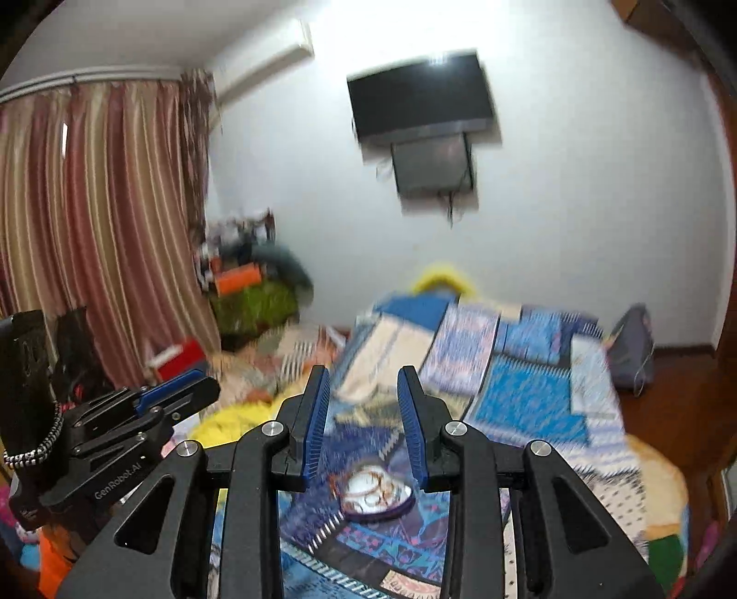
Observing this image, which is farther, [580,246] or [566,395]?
[580,246]

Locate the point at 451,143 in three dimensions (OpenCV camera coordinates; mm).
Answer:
(444, -773, 1163)

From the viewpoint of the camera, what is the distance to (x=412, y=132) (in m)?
1.22

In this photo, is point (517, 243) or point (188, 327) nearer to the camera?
point (517, 243)

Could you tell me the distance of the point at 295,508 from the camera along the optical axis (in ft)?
1.09

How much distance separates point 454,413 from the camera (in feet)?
1.59

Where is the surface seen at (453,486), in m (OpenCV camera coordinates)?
(0.027, 0.052, 0.066)

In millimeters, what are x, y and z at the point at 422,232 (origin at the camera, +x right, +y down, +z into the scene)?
(340, -391, 1486)

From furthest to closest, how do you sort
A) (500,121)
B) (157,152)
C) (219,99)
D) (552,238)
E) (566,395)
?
1. (219,99)
2. (157,152)
3. (552,238)
4. (500,121)
5. (566,395)

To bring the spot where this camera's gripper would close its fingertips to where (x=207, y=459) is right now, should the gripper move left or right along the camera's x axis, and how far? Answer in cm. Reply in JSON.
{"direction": "left", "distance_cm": 4.6}

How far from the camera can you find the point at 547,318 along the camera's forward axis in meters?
0.71

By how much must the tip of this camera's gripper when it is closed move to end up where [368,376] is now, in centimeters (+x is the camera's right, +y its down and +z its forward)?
(2.1, 14.4, 56.9)

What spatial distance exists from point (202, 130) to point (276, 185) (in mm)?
929

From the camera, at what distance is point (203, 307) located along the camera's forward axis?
1733mm

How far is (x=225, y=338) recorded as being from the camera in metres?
1.83

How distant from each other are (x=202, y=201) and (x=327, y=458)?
220.9 centimetres

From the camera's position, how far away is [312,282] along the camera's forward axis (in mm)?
1923

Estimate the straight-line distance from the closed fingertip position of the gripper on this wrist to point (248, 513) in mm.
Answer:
86

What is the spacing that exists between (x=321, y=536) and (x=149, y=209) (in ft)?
6.67

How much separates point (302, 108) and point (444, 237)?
47.55 inches

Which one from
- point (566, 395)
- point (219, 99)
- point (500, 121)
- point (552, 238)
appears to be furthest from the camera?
point (219, 99)

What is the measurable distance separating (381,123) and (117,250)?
1.74m

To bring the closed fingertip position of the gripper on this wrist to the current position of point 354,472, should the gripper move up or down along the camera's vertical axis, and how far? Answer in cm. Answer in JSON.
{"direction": "down", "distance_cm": 21.0}

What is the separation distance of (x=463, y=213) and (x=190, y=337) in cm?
184.8

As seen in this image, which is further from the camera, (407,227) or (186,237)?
(186,237)

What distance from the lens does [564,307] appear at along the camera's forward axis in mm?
1263

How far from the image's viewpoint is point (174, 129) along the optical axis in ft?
5.00
